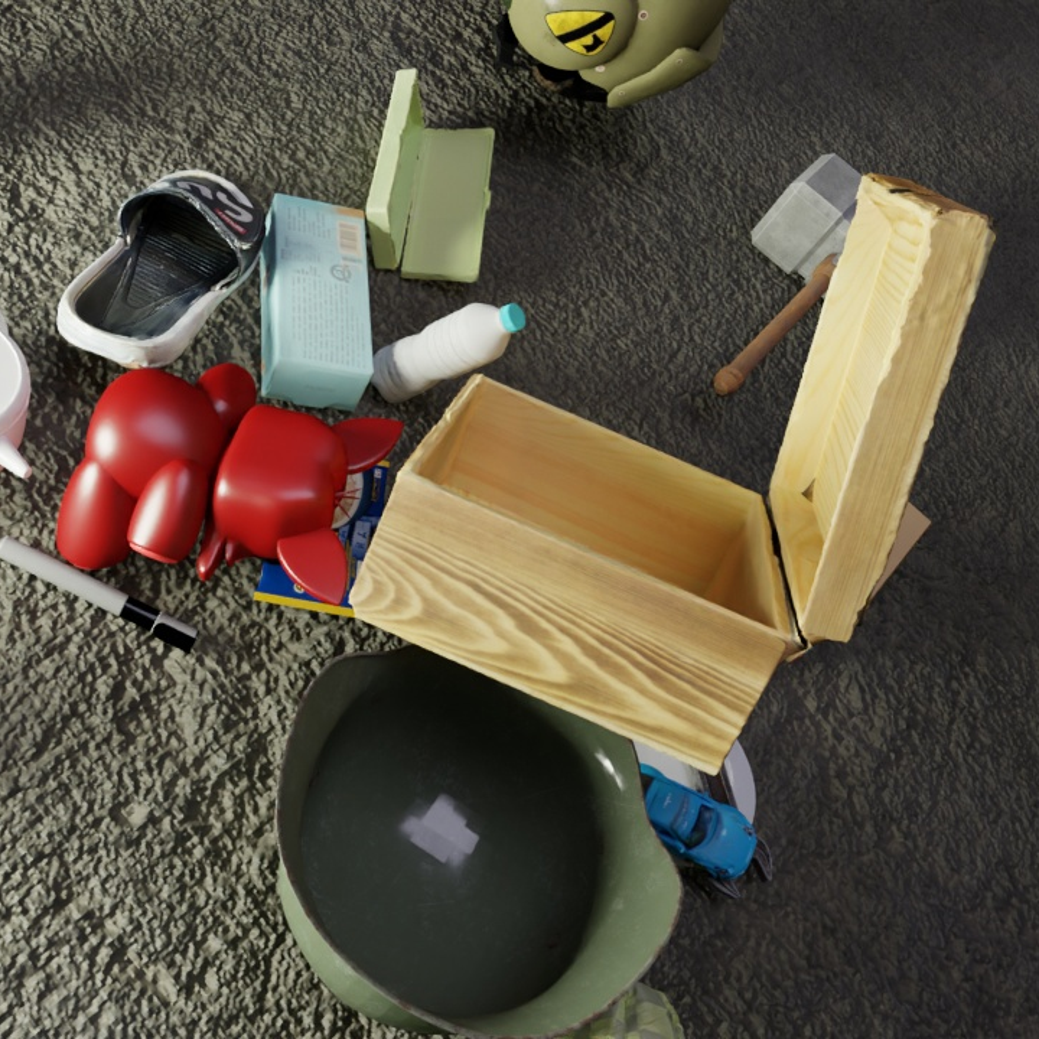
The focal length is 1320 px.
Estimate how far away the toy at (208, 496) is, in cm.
86.0
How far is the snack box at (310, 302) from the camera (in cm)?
102.0
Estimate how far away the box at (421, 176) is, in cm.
111.7
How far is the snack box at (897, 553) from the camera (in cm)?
101.8
